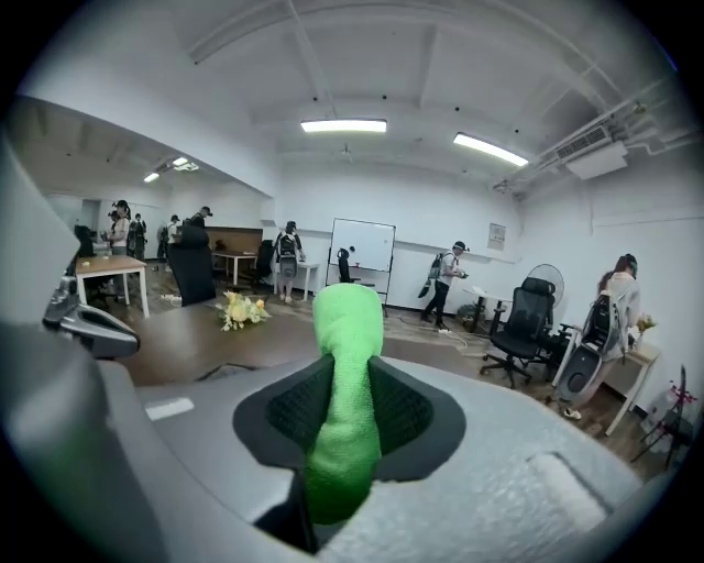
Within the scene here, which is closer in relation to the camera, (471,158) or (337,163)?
(471,158)

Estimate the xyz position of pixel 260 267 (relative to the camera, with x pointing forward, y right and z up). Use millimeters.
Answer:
(3417, -2040, 150)

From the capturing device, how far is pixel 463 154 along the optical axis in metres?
2.268

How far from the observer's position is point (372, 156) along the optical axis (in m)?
2.834

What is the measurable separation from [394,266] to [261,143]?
139.12 inches

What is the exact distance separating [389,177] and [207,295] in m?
3.491

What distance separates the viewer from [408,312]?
3.219m

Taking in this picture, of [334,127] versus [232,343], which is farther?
[334,127]

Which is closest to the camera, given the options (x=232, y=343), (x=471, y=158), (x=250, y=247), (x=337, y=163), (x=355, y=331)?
(x=355, y=331)

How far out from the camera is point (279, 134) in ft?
8.033

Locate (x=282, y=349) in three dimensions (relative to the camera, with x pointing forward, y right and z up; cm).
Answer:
(46.9, -21.7, -23.3)

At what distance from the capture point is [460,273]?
2.345 m

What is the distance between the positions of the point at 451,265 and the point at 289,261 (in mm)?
2771

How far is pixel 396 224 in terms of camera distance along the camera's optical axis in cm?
314.0

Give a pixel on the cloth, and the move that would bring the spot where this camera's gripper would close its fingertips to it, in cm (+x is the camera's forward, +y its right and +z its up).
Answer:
[343, 407], offset (-1.9, 0.2, -3.0)

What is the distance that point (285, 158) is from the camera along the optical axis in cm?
310.5

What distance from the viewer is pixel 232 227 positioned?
367.2 centimetres

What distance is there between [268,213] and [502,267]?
16.966 feet
